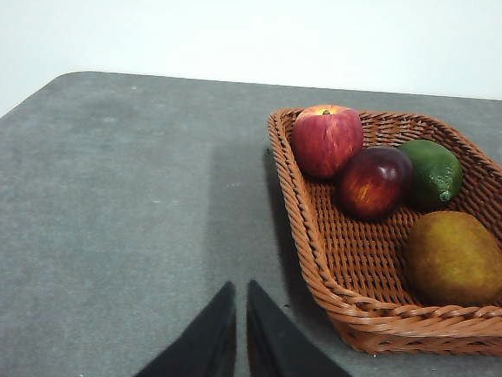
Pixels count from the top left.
distance from the dark red fruit at [372, 181] to the yellow-brown fruit at [455, 258] is roughly 93 millimetres
The segment joining the basket at [323, 275] and the red apple at [327, 140] has a length of 183 millimetres.
The yellow-brown fruit appears at a camera distance of 249 millimetres.
